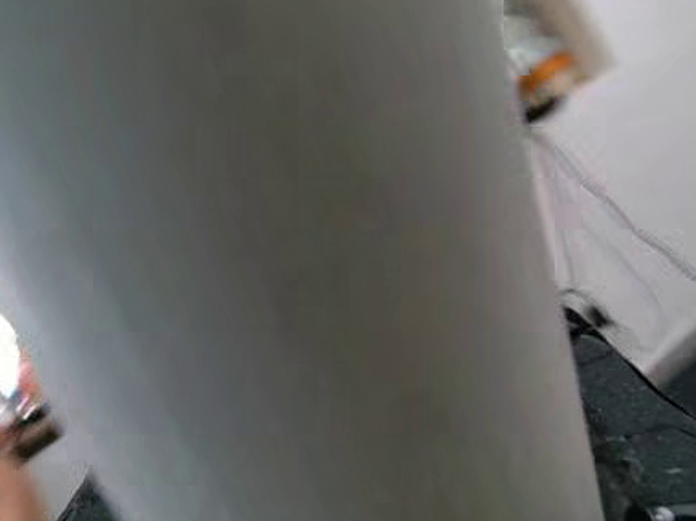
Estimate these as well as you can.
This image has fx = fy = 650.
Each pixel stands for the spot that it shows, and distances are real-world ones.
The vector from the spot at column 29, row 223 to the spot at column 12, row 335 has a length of 16mm.
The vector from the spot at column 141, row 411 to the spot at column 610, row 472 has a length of 46mm.
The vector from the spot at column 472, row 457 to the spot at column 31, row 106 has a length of 49mm.
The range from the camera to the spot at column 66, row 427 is 64mm.
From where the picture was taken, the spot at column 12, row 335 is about 63mm away.
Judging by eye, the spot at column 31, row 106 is 51mm from the camera.
